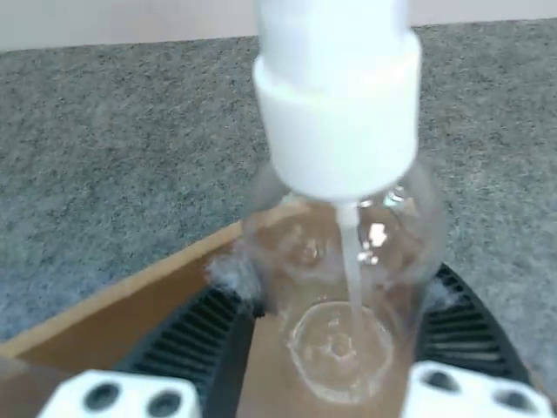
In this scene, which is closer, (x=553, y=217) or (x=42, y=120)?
(x=553, y=217)

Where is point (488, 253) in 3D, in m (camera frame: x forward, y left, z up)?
(0.161, -0.086, -0.019)

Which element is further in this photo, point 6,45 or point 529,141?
point 6,45

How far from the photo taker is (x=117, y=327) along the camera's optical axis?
0.13 meters

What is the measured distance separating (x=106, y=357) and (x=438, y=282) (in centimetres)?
11.6

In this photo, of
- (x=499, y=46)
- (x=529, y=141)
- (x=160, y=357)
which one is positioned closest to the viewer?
(x=160, y=357)

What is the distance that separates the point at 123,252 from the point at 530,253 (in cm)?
17.4

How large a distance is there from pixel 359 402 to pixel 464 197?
0.10m

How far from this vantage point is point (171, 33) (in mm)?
253

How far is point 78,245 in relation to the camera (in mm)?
185

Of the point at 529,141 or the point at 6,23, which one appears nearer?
the point at 529,141

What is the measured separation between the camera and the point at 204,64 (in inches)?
9.47

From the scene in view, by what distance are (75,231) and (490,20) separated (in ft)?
0.85

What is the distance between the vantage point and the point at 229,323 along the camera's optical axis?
9.9cm

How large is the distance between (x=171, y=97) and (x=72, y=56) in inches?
3.42

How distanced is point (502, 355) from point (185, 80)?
214 mm

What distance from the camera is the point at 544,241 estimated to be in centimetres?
16.1

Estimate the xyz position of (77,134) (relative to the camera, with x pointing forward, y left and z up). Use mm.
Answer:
(222, 113, 42)

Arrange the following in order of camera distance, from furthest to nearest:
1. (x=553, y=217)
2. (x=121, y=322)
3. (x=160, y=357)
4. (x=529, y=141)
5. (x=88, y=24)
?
(x=88, y=24) > (x=529, y=141) > (x=553, y=217) > (x=121, y=322) > (x=160, y=357)

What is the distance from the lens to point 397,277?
96 millimetres

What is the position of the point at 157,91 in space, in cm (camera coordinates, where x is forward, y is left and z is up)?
(23.3, 7.1, 7.0)

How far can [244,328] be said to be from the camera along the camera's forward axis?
0.10m

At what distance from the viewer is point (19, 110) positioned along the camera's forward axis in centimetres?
23.8
